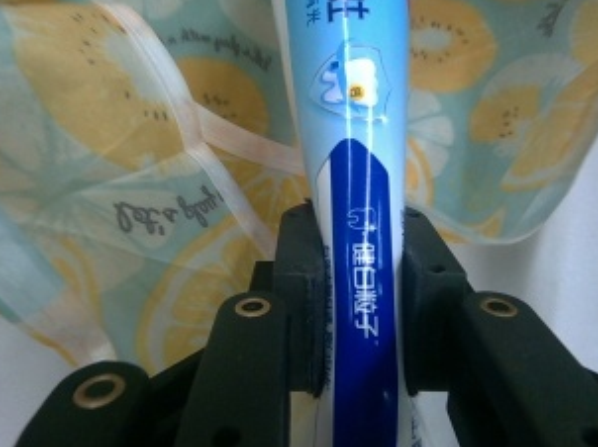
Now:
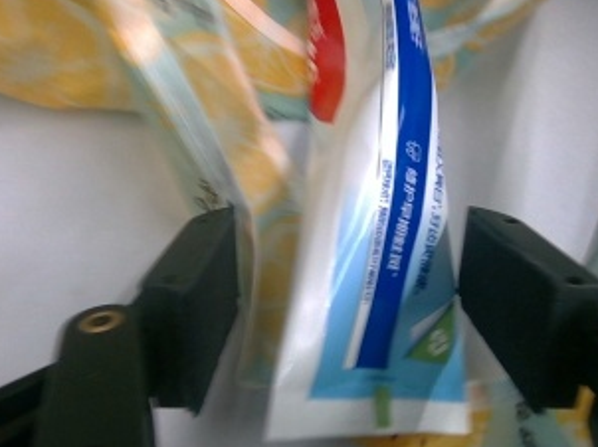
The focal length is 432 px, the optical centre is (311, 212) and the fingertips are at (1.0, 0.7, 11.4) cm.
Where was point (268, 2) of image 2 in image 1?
[274, 125]
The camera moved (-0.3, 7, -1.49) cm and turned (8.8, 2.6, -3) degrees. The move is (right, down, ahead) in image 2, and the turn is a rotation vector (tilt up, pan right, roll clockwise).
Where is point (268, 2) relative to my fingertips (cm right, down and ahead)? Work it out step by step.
Match in image 1: (274, 125)
Lens distortion: small
Corrected for the turn = (274, 125) rotated by (-8.8, -2.6, 3) degrees = (258, 190)
Parallax in y = 190 - 2 = 188 px
Pixels from centre = 190 - 212 = -22 px
Depth = (focal length × move down - pixels from centre × move ahead) / parallax = (432 × 7 - (-22) × (-1.49)) / 188 = (3024 - 32.78) / 188 = 2991.22 / 188 = 15.9 cm
Right of the camera = (x - centre x) × depth / focal length = (268 - 311) × 15.9 / 432 = -1.6 cm
Down from the camera = (y - centre y) × depth / focal length = (2 - 212) × 15.9 / 432 = -7.7 cm
From the fingertips = (right, down, depth) - fingertips = (-1.6, -7.7, 15.9) - (1.0, 0.7, 11.4) = (-2.6, -8.4, 4.5) cm
If I closed now, would that point be between the fingertips? no
